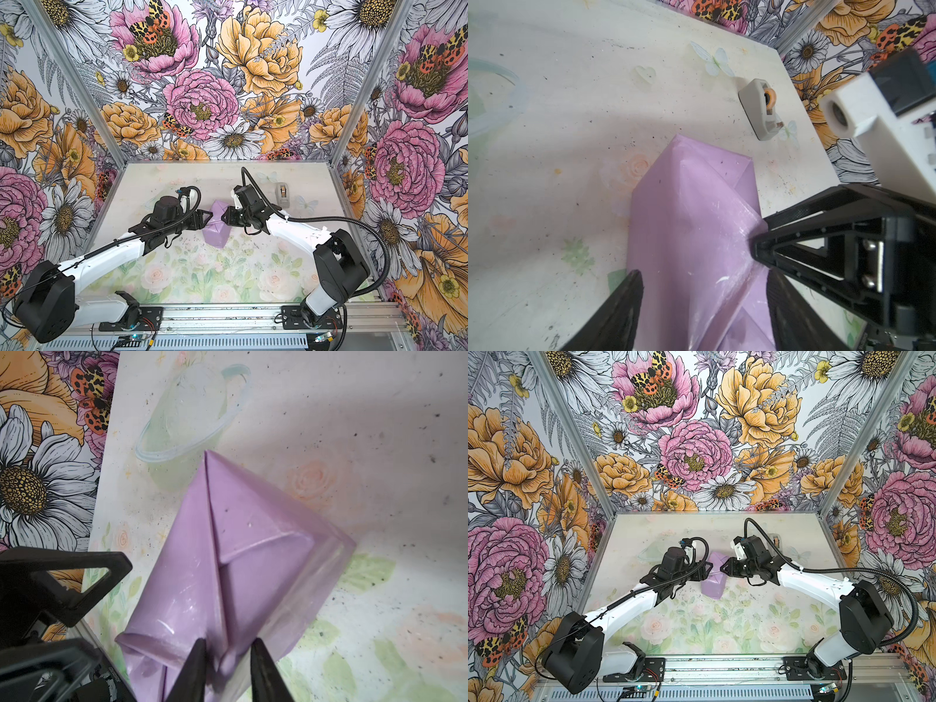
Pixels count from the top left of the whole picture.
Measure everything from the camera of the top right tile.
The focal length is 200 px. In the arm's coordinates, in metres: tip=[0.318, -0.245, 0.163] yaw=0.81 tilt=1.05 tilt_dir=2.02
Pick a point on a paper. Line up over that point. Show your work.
Paper: at (690, 227)
Going straight down, the gripper lands at: (685, 282)
Gap right in the image ≈ 0.003 m
Gap up in the image ≈ 0.029 m
Image right, in the arm's axes = (cos(yaw), sin(yaw)) = (cos(0.81), sin(0.81)) = (0.689, 0.724)
Image up, in the arm's axes = (-sin(yaw), cos(yaw)) = (-0.724, 0.689)
Move = gap right × image right + gap up × image up = 0.003 × (0.689, 0.724) + 0.029 × (-0.724, 0.689) = (-0.019, 0.022) m
Goal = tip + move = (0.318, -0.245) + (-0.019, 0.022) = (0.299, -0.223) m
Distance to move = √((-0.019)² + 0.022²) = 0.029 m
Lined up before moving (within 0.02 m)? 0.029 ≥ 0.02, so no
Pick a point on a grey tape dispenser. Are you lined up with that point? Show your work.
Grey tape dispenser: at (758, 107)
Going straight down, the gripper lands at: (685, 282)
Gap right in the image ≈ 0.208 m
Gap up in the image ≈ 0.300 m
Image right, in the arm's axes = (cos(yaw), sin(yaw)) = (cos(0.81), sin(0.81)) = (0.689, 0.724)
Image up, in the arm's axes = (-sin(yaw), cos(yaw)) = (-0.724, 0.689)
Move = gap right × image right + gap up × image up = 0.208 × (0.689, 0.724) + 0.300 × (-0.724, 0.689) = (-0.074, 0.357) m
Goal = tip + move = (0.318, -0.245) + (-0.074, 0.357) = (0.244, 0.112) m
Distance to move = √((-0.074)² + 0.357²) = 0.365 m
Lined up (within 0.02 m)? 0.365 ≥ 0.02, so no
